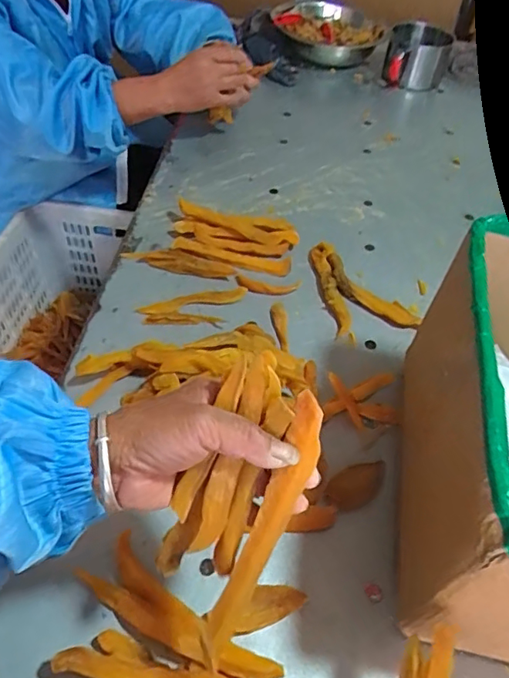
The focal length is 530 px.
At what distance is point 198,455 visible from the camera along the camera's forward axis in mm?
317

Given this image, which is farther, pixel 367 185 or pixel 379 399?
pixel 367 185

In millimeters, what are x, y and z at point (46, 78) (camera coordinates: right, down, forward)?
(-311, -390, 791)

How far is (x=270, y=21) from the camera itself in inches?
45.00

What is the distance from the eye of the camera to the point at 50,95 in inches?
31.35

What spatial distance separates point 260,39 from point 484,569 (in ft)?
3.77

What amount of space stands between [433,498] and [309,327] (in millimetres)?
263

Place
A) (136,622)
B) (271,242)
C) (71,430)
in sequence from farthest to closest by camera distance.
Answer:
(271,242) → (136,622) → (71,430)

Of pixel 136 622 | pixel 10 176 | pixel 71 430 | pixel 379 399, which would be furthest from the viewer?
pixel 10 176

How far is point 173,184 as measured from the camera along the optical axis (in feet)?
2.75

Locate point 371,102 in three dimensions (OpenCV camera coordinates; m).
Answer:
(0.240, -0.488, 1.088)

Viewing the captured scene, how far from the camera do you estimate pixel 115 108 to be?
82.3 cm

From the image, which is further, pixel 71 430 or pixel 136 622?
pixel 136 622

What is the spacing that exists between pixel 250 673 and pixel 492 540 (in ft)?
0.72

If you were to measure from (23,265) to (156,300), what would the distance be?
540 millimetres

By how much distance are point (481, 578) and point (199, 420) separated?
0.20m

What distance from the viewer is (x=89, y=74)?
2.595ft

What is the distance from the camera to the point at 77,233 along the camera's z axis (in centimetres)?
111.5

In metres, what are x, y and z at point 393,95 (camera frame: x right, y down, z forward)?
(0.293, -0.513, 1.112)

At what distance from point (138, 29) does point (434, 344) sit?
0.87 m

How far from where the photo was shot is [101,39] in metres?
1.02

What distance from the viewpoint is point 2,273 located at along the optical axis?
3.300 feet

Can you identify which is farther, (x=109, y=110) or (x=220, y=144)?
(x=220, y=144)
